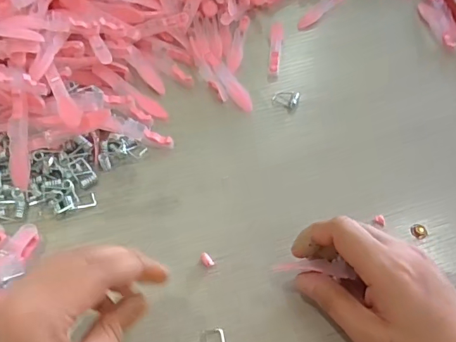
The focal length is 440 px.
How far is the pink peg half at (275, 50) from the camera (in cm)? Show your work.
Edge pixels: (277, 22), (275, 78)
Real size ≈ 5.6 cm
Apparent size = √((277 − 275)² + (78 − 22)²) = 56 px
Distance = focal length × real size / apparent size = 440 × 5.6 / 56 = 44.0 cm
